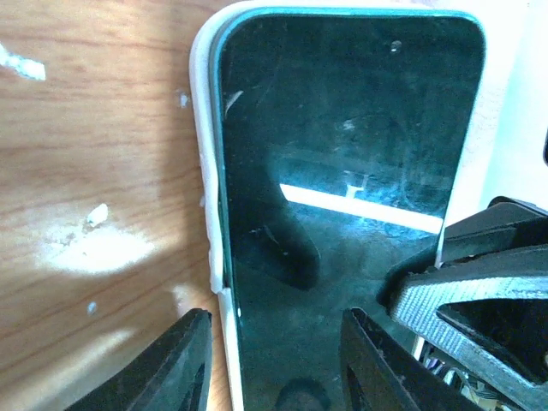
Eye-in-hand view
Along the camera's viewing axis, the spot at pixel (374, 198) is 10.4 cm out.
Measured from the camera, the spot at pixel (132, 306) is 8.4 cm away.
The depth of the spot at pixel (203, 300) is 10.3 cm.
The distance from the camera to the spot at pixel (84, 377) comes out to 7.7 cm.
